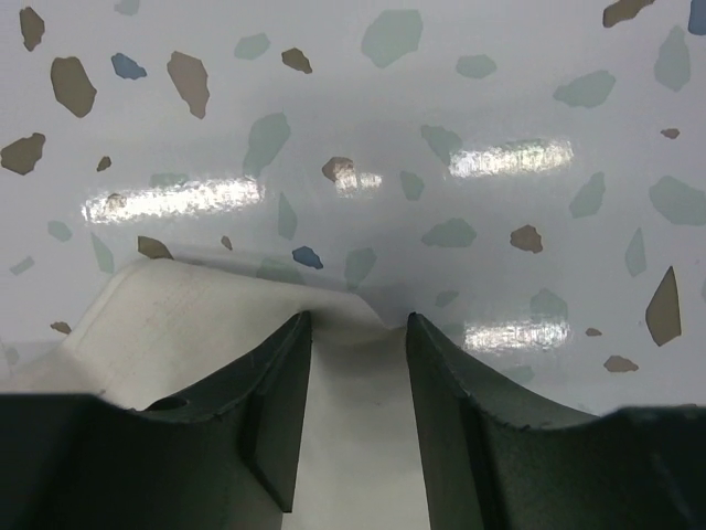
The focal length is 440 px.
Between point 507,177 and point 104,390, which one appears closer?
point 507,177

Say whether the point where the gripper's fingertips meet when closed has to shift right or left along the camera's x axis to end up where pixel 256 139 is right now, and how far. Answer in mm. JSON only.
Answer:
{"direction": "left", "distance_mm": 33}

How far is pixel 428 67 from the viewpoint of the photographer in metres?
0.13

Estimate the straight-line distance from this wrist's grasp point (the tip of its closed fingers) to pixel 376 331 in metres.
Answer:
0.008

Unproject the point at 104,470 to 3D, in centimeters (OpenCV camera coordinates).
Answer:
(-2.2, 1.7, 3.7)

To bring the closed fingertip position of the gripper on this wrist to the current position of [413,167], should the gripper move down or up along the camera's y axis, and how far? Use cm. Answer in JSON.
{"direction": "up", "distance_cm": 5.1}

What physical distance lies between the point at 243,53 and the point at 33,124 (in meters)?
0.08

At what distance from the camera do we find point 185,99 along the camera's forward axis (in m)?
0.14

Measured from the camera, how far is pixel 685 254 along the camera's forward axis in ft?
0.46

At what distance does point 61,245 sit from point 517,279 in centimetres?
16.2

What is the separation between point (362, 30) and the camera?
5.15 inches

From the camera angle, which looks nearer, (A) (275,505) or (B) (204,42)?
(A) (275,505)

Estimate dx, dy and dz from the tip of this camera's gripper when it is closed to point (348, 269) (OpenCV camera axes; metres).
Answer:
(-0.003, -0.019, 0.000)

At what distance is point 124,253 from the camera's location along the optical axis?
154 millimetres

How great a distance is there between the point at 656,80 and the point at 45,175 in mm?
201

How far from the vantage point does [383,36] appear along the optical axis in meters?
0.13

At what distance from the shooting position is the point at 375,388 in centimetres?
15.9

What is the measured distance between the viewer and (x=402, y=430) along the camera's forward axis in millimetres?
163

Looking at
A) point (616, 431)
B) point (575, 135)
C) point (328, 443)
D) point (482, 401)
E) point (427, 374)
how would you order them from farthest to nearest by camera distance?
point (328, 443) > point (575, 135) > point (427, 374) > point (482, 401) > point (616, 431)

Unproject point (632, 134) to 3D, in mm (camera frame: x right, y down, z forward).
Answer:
(83, -42, 132)

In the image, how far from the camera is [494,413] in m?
0.07

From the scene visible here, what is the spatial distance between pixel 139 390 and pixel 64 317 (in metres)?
0.04

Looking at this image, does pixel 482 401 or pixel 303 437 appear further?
pixel 303 437

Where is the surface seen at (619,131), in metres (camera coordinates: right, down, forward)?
(0.079, -0.043, 0.132)

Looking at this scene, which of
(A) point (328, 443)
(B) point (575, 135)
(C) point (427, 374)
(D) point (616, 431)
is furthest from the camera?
(A) point (328, 443)

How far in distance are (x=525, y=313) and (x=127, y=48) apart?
15.7cm
